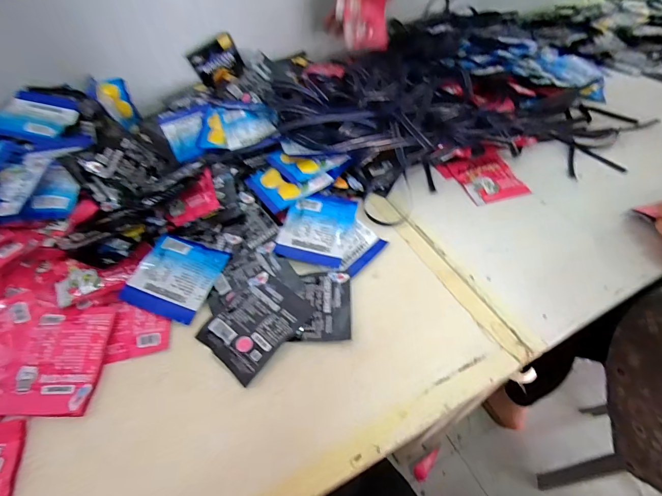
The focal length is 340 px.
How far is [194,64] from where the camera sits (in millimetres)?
642

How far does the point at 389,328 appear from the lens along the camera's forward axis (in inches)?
14.63

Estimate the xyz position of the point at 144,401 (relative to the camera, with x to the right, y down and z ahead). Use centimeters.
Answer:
(-18.8, 15.4, 34.7)

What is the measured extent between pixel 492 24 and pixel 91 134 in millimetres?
884

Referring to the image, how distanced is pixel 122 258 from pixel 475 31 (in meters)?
0.81

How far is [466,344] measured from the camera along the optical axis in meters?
0.36

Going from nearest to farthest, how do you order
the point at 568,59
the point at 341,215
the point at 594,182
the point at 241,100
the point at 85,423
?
the point at 85,423, the point at 341,215, the point at 594,182, the point at 241,100, the point at 568,59

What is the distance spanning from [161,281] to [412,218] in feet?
1.09

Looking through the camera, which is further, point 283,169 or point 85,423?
point 283,169

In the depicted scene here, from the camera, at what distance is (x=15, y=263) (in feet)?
1.29

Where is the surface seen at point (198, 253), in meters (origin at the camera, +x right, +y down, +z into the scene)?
(-0.166, 0.007, 0.433)

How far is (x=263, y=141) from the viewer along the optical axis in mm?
545

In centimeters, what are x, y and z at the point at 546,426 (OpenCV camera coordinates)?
(62.3, 51.6, 99.5)

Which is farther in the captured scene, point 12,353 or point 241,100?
point 241,100

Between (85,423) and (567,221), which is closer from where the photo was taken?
(85,423)

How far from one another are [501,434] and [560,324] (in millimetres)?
749

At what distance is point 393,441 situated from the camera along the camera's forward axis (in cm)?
30.9

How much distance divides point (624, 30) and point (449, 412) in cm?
98.8

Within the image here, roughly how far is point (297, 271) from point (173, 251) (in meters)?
0.16

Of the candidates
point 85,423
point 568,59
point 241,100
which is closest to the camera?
point 85,423

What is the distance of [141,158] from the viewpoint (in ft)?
1.67

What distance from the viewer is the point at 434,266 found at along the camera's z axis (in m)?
0.43

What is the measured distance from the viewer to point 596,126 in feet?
1.96
